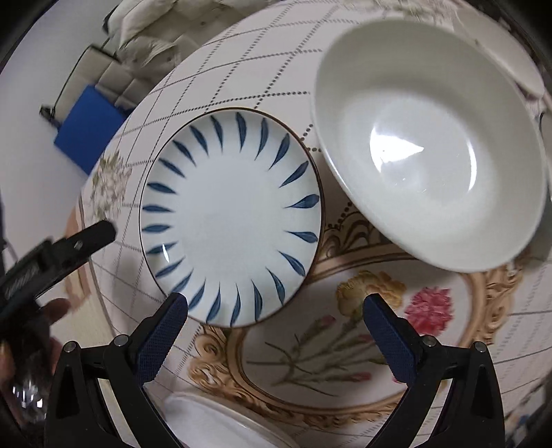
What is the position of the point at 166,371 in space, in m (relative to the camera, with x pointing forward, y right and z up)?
(0.236, -0.160, -0.204)

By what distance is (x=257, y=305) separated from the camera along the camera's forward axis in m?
0.155

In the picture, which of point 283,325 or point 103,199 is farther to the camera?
point 103,199

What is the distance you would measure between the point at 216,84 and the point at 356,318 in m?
0.266

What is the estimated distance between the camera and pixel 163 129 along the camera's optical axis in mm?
213

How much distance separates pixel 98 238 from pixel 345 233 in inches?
7.11

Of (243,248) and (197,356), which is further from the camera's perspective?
(197,356)

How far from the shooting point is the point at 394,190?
13.6 centimetres

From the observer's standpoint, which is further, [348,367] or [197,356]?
[197,356]

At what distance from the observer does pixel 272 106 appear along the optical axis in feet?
0.541

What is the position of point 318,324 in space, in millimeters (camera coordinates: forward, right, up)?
(159, 36, -73)

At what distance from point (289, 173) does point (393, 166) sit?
81mm

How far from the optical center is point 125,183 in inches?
9.60

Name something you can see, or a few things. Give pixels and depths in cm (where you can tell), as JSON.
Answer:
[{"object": "gold-framed flower medallion", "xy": [345, 345], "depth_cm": 15.2}, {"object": "plain white dish", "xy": [235, 424]}]

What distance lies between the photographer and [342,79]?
10.2 centimetres

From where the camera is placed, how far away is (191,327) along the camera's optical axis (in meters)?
0.207

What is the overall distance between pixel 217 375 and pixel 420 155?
29.5 centimetres

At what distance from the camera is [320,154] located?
15.4 cm
